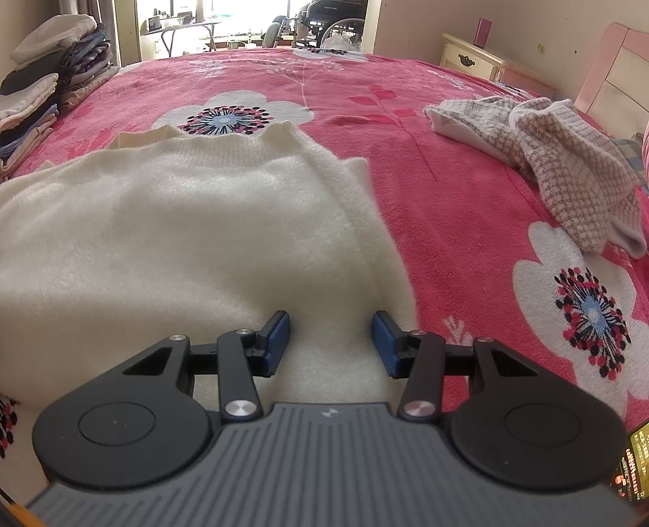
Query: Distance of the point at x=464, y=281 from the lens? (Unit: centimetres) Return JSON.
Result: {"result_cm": 22.8}
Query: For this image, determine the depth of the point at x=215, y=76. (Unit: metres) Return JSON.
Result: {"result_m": 0.501}
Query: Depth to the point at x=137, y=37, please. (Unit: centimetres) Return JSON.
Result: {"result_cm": 127.6}
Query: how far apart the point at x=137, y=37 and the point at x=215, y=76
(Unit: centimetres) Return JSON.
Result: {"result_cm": 164.2}
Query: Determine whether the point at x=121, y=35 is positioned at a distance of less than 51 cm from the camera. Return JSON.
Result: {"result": false}
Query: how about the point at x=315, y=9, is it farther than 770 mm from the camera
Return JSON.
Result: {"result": true}
